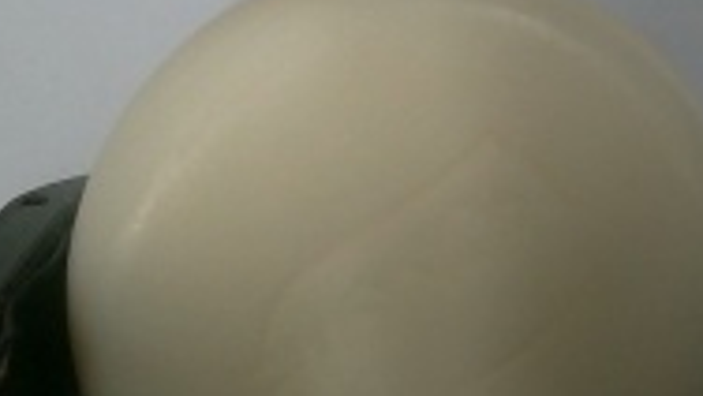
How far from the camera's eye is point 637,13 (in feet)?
0.570

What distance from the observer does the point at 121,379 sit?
0.063 metres

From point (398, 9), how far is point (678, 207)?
2.6cm

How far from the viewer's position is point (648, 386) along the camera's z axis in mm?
65

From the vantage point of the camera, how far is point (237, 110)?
60 mm

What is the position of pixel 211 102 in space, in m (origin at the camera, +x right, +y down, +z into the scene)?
(-0.011, -0.007, 0.061)

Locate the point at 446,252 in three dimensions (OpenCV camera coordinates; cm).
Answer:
(0.7, 0.4, 6.0)

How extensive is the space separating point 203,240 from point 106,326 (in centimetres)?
1.1

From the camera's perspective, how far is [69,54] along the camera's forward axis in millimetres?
167

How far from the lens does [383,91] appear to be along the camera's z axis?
0.059m

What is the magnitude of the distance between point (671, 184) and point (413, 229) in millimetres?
20

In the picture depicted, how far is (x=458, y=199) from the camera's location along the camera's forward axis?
0.194ft

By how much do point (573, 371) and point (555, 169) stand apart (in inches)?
0.62

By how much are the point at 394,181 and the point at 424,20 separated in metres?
0.013

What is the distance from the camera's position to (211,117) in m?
0.060

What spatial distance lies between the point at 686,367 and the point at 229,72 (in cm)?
4.3

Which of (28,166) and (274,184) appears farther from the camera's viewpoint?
(28,166)

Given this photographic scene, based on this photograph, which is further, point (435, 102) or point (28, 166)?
point (28, 166)

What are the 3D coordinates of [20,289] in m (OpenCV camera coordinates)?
(-0.028, 0.008, 0.067)

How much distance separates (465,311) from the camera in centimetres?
6.1
